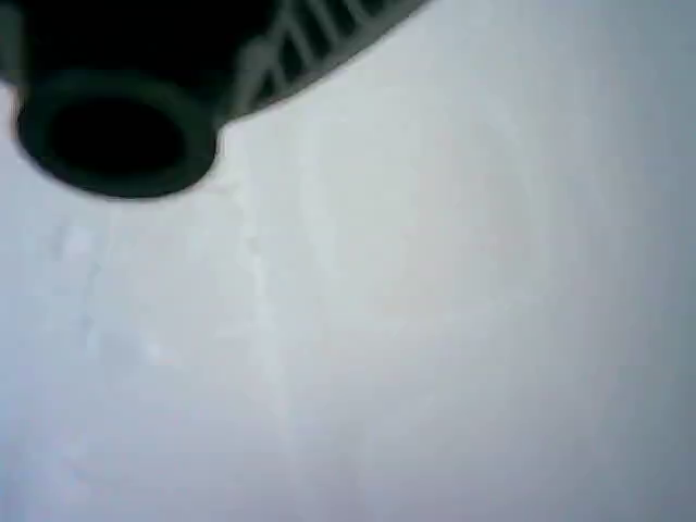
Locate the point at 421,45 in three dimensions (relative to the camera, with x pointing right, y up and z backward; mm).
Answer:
(27, 94, -214)

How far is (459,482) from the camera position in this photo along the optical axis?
258 mm

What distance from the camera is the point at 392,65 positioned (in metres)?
0.216

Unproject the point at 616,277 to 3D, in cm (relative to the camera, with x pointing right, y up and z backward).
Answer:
(12.3, -0.8, -23.6)

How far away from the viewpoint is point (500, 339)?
24.3 centimetres

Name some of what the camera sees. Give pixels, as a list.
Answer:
- black sleeve (114,131)

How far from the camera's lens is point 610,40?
21.5 cm

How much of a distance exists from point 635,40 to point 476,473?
21.9 cm

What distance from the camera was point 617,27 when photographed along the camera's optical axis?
214 millimetres

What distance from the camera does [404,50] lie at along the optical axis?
215 millimetres

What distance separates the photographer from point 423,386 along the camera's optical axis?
24.7 cm

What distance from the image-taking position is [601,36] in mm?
214
